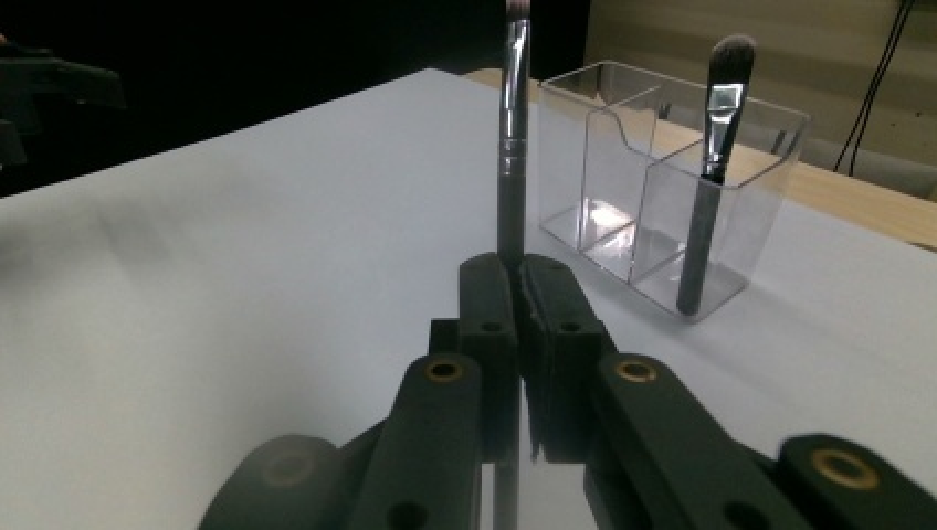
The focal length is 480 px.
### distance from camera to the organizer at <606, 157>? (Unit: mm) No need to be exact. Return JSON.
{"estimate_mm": 253}

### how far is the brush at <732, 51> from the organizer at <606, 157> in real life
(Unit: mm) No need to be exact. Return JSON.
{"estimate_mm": 77}

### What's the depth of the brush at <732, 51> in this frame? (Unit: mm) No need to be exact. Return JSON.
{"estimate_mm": 233}

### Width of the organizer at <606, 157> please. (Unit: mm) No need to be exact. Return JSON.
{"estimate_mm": 130}

